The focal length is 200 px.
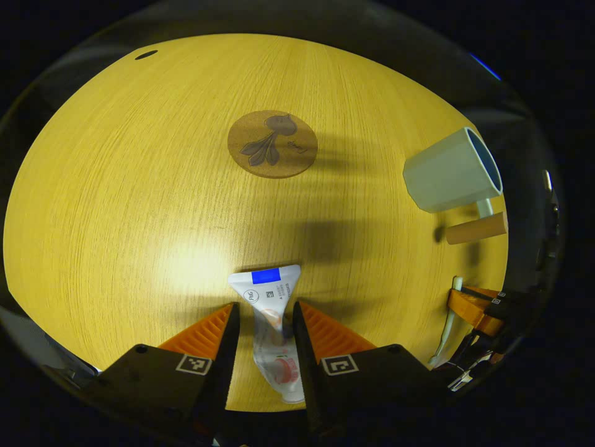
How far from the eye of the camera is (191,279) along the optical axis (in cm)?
13.6

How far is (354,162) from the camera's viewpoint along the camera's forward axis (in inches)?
7.65

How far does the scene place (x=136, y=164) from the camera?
138 mm

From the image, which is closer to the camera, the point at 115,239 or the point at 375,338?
the point at 115,239

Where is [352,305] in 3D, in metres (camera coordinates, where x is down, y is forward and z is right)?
(0.086, 0.168, 0.054)

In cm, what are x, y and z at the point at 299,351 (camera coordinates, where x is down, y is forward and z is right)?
(9.0, 10.0, 0.4)

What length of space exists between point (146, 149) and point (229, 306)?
0.604 feet

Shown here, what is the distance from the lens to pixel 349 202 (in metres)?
0.186

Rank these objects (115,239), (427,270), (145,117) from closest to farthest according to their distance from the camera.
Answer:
(115,239), (145,117), (427,270)

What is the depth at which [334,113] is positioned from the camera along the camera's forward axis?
0.200 m

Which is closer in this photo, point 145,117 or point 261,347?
point 261,347

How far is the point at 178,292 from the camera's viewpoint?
13.1cm

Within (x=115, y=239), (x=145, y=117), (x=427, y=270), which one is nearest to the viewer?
(x=115, y=239)

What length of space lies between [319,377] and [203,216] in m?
0.148

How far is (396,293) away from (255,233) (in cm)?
16.4

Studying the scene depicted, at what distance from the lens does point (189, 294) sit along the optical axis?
0.438 ft

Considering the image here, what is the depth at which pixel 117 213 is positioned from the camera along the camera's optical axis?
12.7cm

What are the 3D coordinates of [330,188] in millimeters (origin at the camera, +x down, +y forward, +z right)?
(-37, 182, 31)

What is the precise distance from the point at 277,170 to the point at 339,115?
121 mm

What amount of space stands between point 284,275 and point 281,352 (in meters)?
0.071

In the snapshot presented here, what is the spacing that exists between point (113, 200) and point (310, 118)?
22.6 cm

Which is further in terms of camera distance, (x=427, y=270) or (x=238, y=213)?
(x=427, y=270)

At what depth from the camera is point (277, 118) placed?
0.179 m
